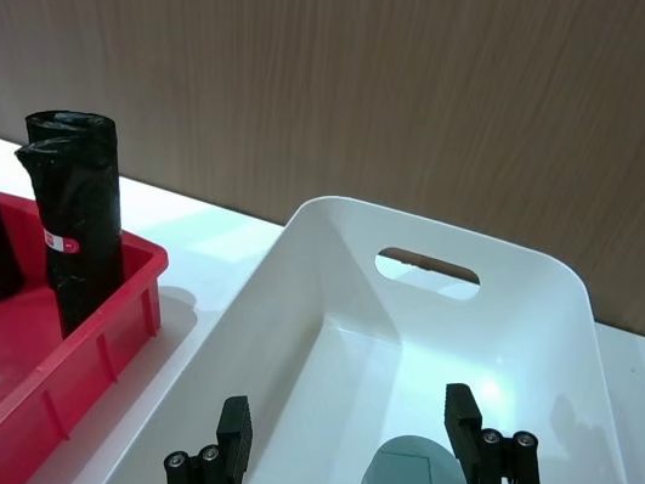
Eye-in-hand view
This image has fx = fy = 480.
(1) The spot at pixel (126, 112) is how far from the camera, in meters?
Solution: Approximately 0.495 meters
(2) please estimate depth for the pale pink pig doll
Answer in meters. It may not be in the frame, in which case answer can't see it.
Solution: can't see it
(3) Locate a grey-blue lid with one point. It may not be in the frame, in which case answer can't see it.
Solution: (416, 483)
